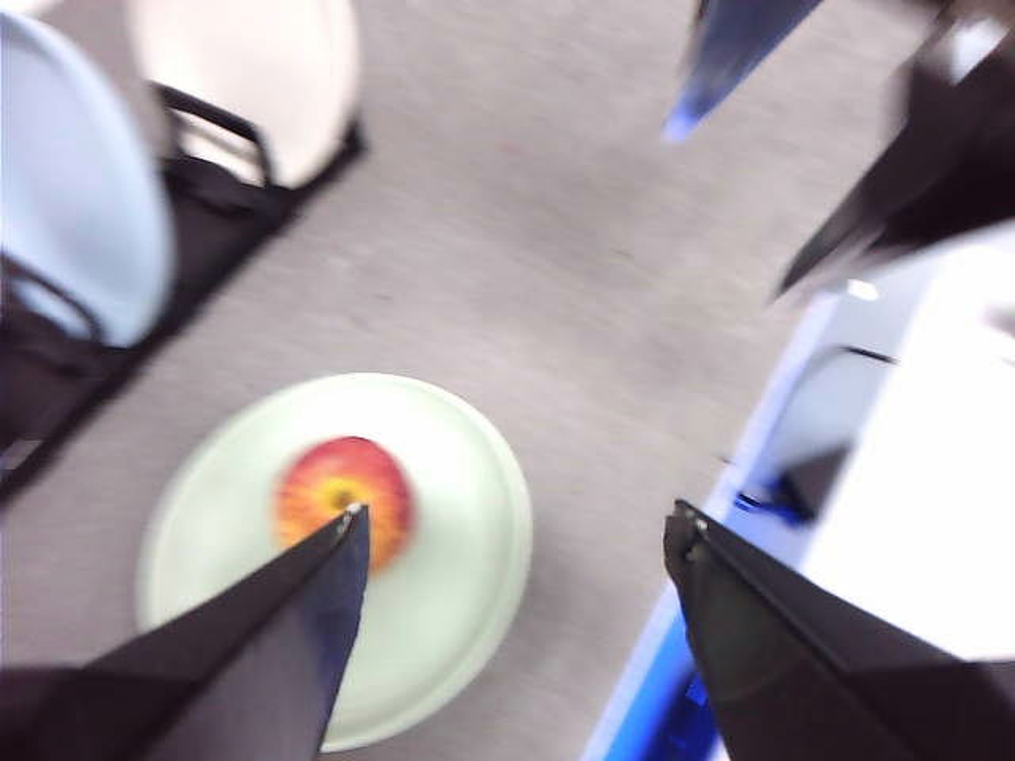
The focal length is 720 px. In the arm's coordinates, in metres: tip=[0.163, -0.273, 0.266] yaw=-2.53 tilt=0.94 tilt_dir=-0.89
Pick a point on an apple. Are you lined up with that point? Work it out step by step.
Apple: pixel (343, 471)
Spot straight below the gripper: (574, 729)
Offset right in the image ≈ -0.112 m
Offset up in the image ≈ 0.115 m
Image right, in the arm's axes = (cos(yaw), sin(yaw)) = (cos(-2.53), sin(-2.53)) = (-0.819, -0.574)
Image up, in the arm's axes = (-sin(yaw), cos(yaw)) = (0.574, -0.819)
Move = offset right · image right + offset up · image up = -0.112 · (-0.819, -0.574) + 0.115 · (0.574, -0.819) = (0.158, -0.030) m
New position = tip + move = (0.163, -0.273) + (0.158, -0.030) = (0.321, -0.303) m
Distance to move = √(0.158² + (-0.030)²) = 0.161 m
Lined up (within 0.02 m)? 0.161 ≥ 0.02, so no
